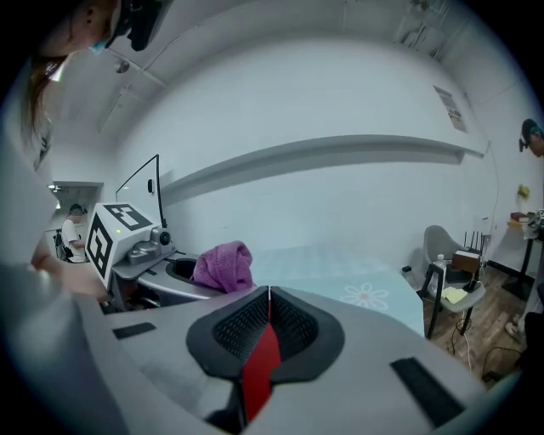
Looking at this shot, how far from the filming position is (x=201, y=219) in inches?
41.87

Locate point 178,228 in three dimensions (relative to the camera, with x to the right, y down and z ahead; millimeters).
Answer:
(-956, 71, 1130)

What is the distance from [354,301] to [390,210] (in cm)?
84.7

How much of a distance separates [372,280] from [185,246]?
1.462m

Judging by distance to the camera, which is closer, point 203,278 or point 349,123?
point 203,278

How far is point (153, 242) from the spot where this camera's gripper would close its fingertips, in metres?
0.147

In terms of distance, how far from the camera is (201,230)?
1077mm

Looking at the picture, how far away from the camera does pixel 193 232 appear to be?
1099mm

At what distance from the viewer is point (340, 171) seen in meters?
0.804

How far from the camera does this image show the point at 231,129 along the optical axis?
0.769m

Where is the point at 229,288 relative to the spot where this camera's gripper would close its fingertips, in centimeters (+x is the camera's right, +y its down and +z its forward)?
(-3.5, 1.3, 0.8)

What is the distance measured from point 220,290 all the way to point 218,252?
3.9 centimetres

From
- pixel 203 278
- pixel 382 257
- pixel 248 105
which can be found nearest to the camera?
pixel 203 278

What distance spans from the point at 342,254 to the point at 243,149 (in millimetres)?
883

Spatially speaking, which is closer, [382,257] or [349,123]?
[349,123]

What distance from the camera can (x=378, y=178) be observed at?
75.4cm

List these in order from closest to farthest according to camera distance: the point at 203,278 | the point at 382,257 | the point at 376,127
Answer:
the point at 203,278, the point at 376,127, the point at 382,257

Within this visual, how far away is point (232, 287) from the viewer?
0.377 ft

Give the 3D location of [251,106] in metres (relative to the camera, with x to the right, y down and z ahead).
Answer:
(-0.150, -0.814, 0.725)

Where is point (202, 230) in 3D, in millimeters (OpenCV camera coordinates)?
(-629, 87, 1075)

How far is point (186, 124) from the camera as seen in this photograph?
83.9 cm

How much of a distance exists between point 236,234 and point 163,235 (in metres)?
0.897

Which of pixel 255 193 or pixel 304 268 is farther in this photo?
pixel 255 193

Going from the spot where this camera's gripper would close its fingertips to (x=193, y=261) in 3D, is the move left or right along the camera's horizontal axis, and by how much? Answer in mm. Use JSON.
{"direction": "left", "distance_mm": 103}

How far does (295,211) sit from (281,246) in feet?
0.952

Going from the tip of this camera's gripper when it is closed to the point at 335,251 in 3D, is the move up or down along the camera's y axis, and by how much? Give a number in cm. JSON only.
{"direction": "down", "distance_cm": 13.4}

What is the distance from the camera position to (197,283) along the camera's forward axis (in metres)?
0.117
